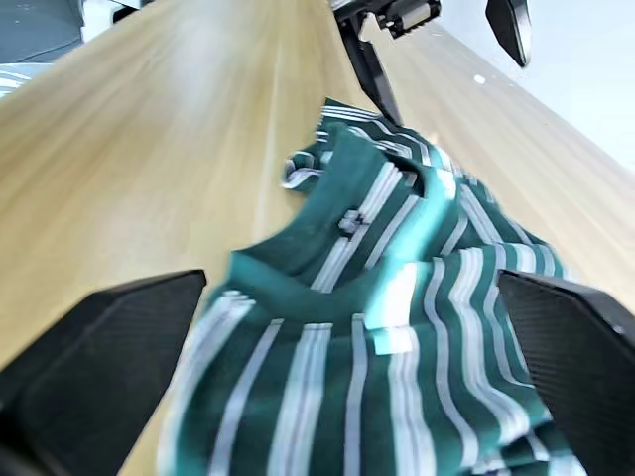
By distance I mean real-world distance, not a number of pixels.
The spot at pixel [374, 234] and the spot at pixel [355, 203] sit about 2.6 centimeters from each other.
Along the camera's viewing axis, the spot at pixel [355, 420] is 11.6 centimeters out.
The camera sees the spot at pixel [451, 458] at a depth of 11.1 centimeters.
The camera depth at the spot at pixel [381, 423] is 11.6 centimeters.
